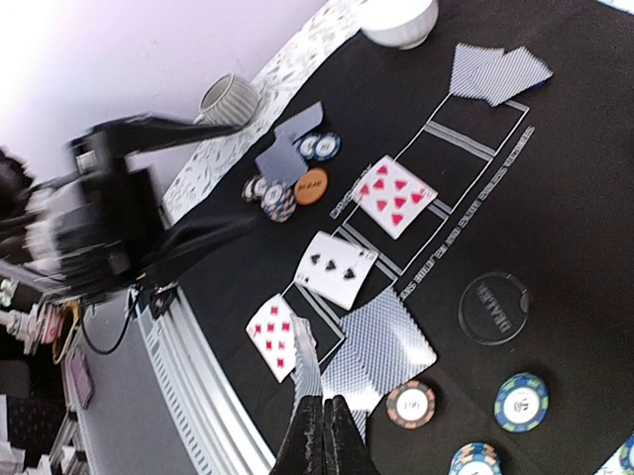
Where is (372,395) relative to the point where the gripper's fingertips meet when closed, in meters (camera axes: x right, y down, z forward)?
(0.047, 0.092, 0.186)

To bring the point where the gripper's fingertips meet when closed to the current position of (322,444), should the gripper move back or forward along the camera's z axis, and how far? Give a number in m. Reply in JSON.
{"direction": "back", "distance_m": 0.025}

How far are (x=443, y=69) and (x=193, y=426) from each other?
22.35 inches

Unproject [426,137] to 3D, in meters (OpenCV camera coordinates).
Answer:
(0.120, -0.110, 0.355)

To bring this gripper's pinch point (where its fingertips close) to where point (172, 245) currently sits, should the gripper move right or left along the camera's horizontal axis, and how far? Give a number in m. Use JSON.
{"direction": "left", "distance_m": 0.099}

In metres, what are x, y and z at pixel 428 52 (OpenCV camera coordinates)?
(0.150, -0.250, 0.399)

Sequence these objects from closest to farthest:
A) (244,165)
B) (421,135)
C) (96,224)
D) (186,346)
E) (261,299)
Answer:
(96,224)
(421,135)
(261,299)
(186,346)
(244,165)

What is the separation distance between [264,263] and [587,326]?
1.162 ft

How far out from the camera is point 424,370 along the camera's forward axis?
26.6cm

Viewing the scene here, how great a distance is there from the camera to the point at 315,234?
1.284 ft

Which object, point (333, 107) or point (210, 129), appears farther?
point (333, 107)

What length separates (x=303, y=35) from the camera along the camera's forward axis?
0.609 m

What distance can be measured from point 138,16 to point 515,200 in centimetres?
68.7

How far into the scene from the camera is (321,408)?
0.085 m

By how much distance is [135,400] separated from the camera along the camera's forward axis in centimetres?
47.2

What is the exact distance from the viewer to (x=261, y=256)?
1.394ft

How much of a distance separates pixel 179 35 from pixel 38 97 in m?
0.310

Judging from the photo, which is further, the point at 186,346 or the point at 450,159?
the point at 186,346

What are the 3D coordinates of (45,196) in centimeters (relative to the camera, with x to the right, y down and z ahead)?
(-17.8, -2.6, 16.9)

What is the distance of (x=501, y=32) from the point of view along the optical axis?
345 millimetres

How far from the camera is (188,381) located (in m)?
0.415

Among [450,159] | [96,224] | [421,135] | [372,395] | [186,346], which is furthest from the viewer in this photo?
[186,346]

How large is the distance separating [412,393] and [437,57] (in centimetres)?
40.0

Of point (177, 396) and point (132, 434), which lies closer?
point (177, 396)

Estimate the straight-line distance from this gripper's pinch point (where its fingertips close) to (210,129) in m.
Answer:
0.157

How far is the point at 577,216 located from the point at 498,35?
0.884 feet

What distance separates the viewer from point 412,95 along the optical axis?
0.387 metres
